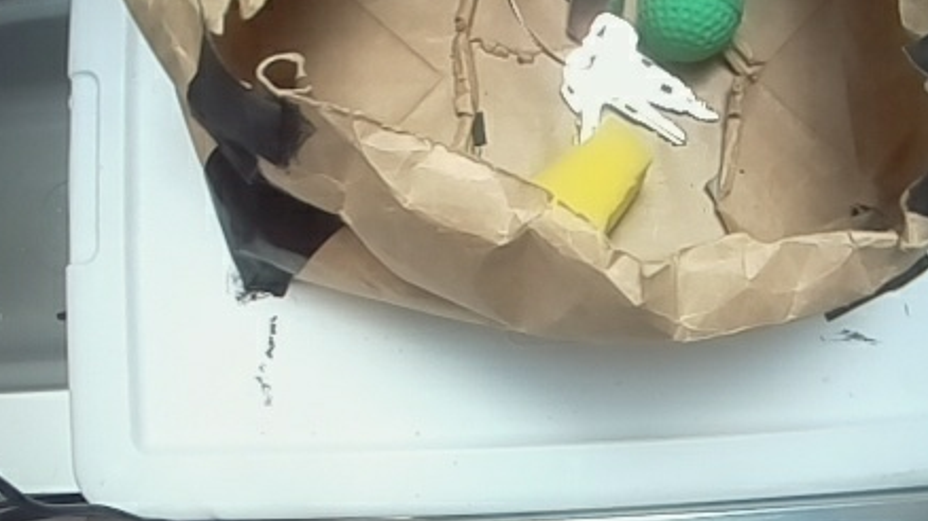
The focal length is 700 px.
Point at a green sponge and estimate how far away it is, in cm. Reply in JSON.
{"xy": [687, 7], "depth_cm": 25.9}
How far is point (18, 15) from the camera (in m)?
0.31
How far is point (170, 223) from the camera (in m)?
0.29
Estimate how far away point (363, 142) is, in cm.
17.5
